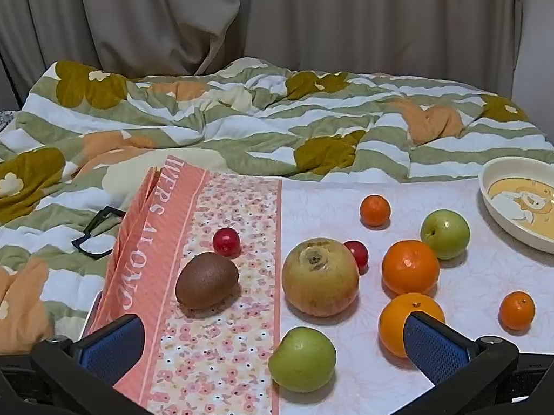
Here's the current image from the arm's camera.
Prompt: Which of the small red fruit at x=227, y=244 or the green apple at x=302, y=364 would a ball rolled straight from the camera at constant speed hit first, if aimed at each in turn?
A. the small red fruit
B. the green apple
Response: B.

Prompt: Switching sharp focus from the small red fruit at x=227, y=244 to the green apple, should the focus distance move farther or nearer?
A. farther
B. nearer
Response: B.

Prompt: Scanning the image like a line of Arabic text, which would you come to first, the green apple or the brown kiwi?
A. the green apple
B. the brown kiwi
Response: A.

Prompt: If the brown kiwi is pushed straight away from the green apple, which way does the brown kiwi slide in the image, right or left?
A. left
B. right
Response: A.

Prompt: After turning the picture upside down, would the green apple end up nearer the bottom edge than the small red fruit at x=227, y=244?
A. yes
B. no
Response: B.

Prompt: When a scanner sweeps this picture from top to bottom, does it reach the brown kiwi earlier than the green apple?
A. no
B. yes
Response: B.

